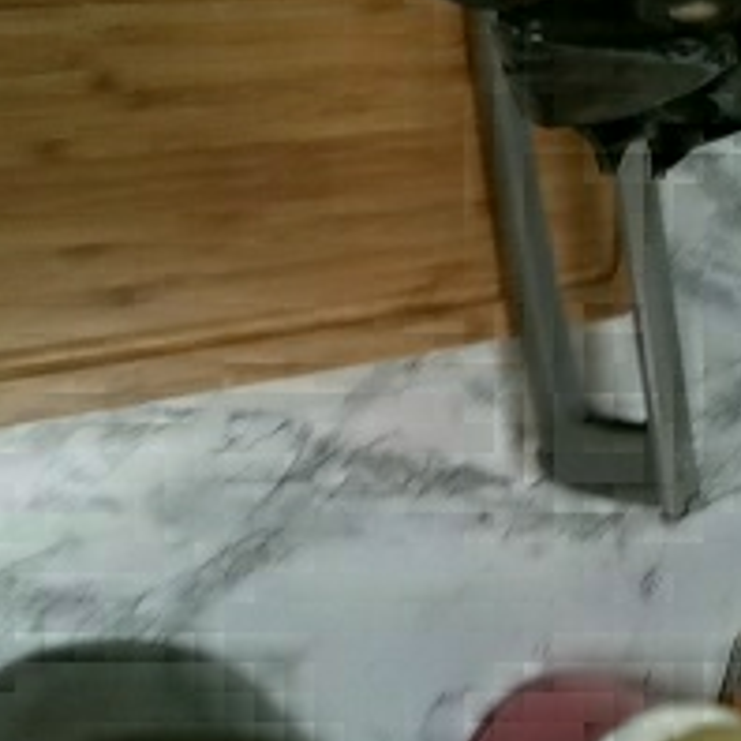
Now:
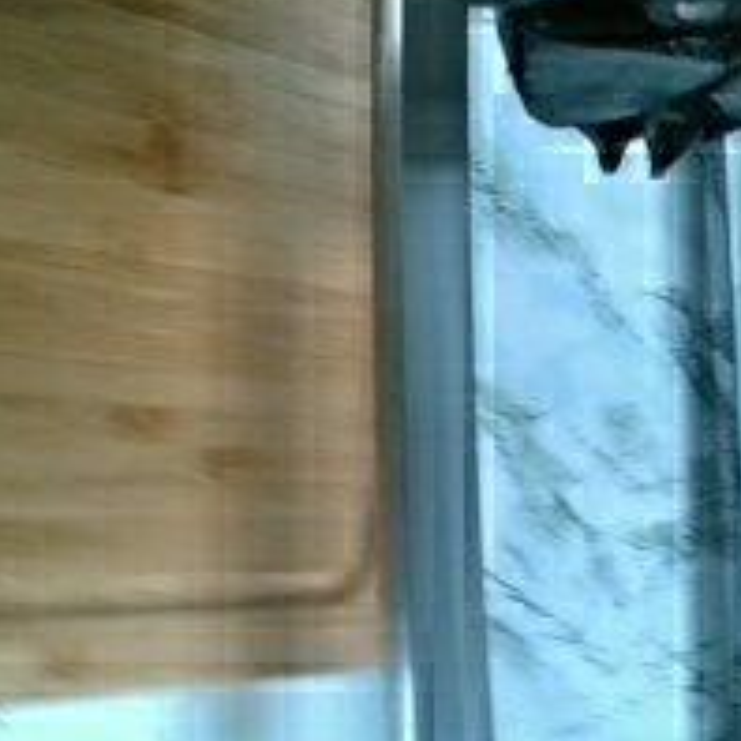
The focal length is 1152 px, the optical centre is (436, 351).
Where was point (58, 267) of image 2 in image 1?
[440, 137]
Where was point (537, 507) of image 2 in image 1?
[725, 212]
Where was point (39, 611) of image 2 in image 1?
[464, 301]
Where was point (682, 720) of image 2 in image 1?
out of view
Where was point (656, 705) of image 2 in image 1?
out of view
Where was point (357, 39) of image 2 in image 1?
out of view
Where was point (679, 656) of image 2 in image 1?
out of view
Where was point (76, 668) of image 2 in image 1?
[486, 324]
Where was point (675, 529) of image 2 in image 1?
out of view
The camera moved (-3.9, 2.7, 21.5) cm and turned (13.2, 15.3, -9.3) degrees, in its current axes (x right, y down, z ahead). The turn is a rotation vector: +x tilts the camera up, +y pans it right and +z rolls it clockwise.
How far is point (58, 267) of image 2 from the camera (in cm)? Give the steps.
In image 1: (440, 137)
Lens distortion: small
Corrected for the turn = (440, 137) rotated by (-13.2, -15.3, 9.3) degrees = (142, 381)
Parallax in y = 381 − 267 = 114 px
Pixels from centre = 381 − 351 = 30 px
Depth = (focal length × move down − pixels from centre × move ahead) ÷ parallax = (1152 × 2.7 − 30 × 21.5) ÷ 114 = (3110.4 − 645) ÷ 114 = 2465.4 ÷ 114 = 21.6 cm
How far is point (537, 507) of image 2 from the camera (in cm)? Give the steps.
In image 1: (725, 212)
Lens distortion: small
Corrected for the turn = (725, 212) rotated by (-13.2, -15.3, 9.3) degrees = (408, 502)
Parallax in x = 408 − 537 = -129 px
Pixels from centre = 408 − 436 = -28 px
Depth = (focal length × move right − pixels from centre × move ahead) ÷ parallax = (1152 × (-3.9) − (-28) × 21.5) ÷ (-129) = (-4492.8 − (-602)) ÷ (-129) = -3890.8 ÷ (-129) = 30.2 cm
